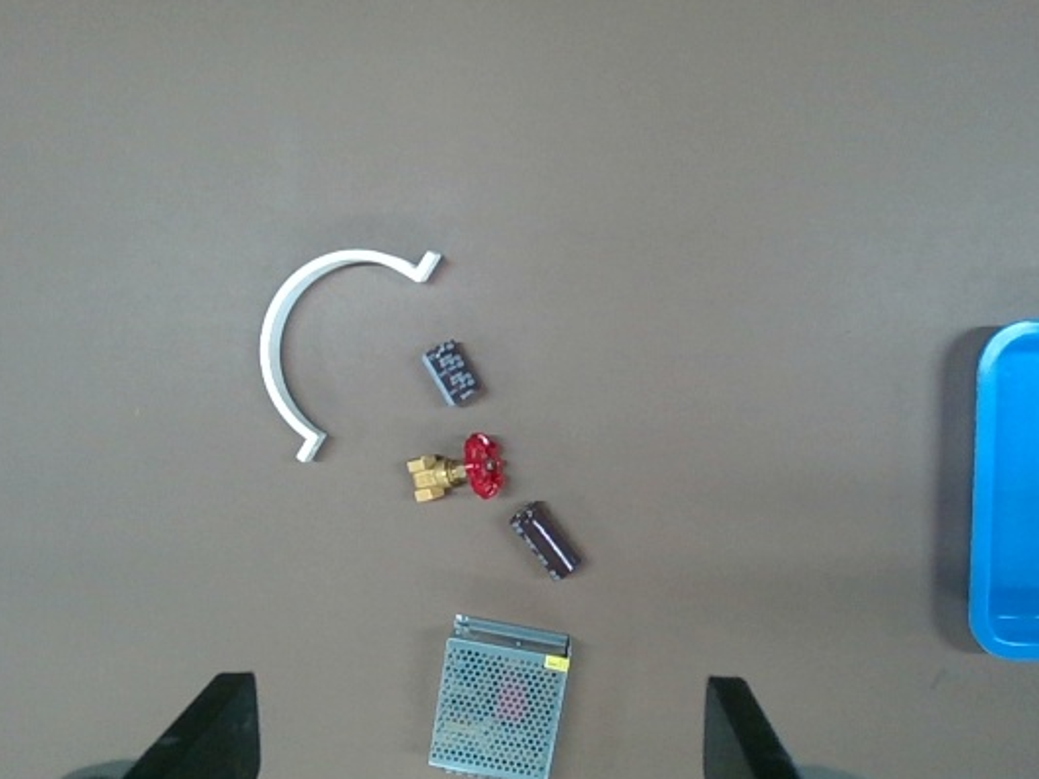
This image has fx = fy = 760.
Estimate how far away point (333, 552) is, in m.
0.641
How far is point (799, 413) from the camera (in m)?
0.611
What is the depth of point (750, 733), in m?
0.126
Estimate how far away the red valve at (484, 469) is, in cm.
57.9
